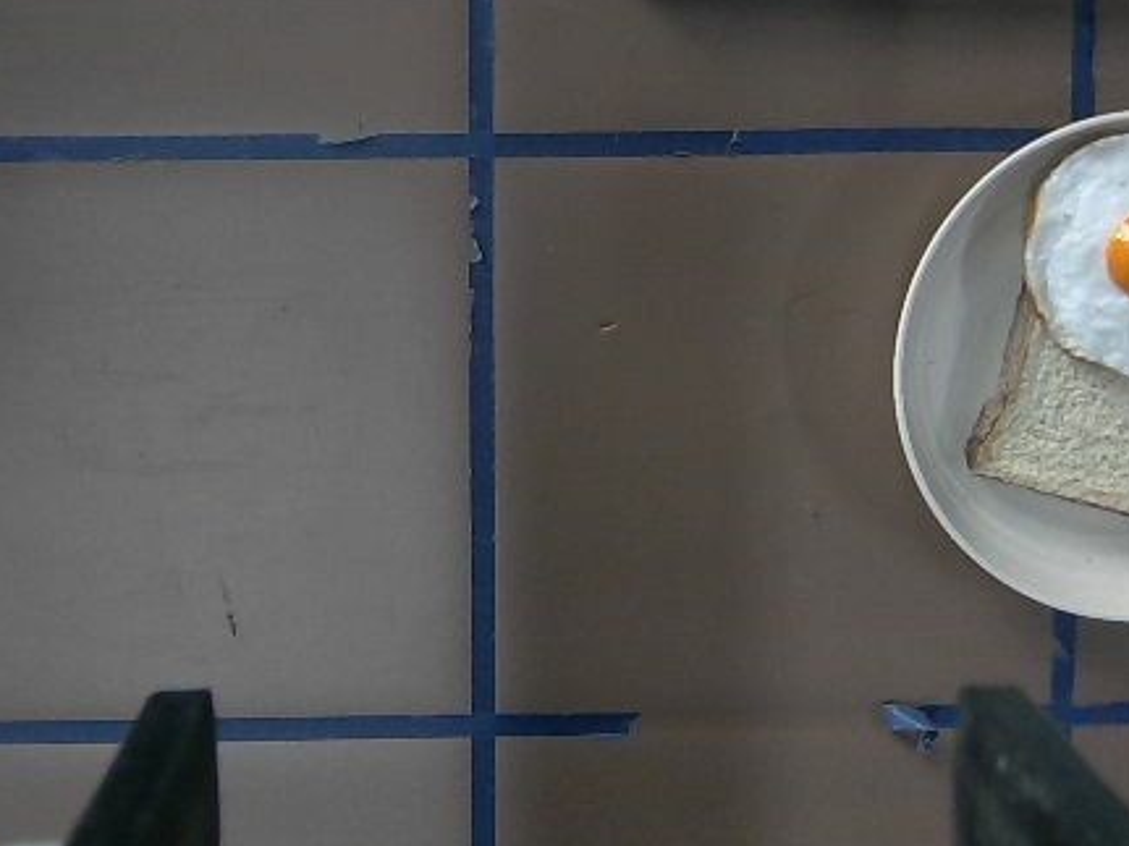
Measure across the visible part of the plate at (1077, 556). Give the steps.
True size ≈ 19.4 cm
Edges: (1102, 116), (1102, 616)
Size in the image = 616 - 116 = 500 px
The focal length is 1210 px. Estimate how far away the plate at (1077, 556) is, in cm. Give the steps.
Depth = focal length · true size / size in the image = 1210 · 19.4 / 500 = 46.9 cm
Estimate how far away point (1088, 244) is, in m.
0.46
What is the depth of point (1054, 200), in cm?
46.1
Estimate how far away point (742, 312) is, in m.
0.49
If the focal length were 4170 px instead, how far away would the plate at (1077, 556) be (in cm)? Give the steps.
Depth = focal length · true size / size in the image = 4170 · 19.4 / 500 = 161.8 cm
